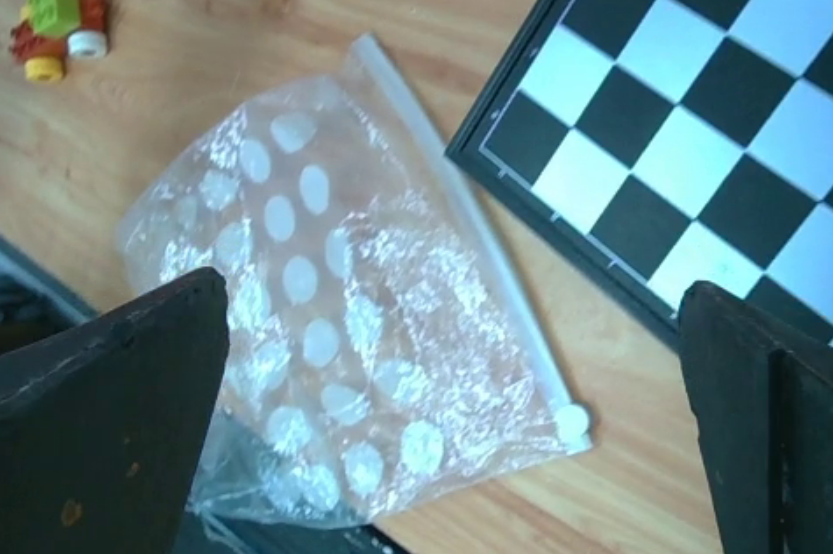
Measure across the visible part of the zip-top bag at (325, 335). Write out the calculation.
Physical size ≈ 26.0 cm
Opposite edges: (217, 125), (413, 505)
Apparent size = √((413 − 217)² + (505 − 125)²) = 428 px
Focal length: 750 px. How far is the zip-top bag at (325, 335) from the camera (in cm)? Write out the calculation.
Distance = focal length × physical size ÷ apparent size = 750 × 26.0 ÷ 428 = 45.6 cm
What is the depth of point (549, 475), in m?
0.391
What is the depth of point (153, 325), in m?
0.118
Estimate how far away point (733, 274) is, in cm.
31.0
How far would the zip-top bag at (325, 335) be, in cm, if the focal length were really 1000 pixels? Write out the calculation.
Distance = focal length × physical size ÷ apparent size = 1000 × 26.0 ÷ 428 = 60.7 cm
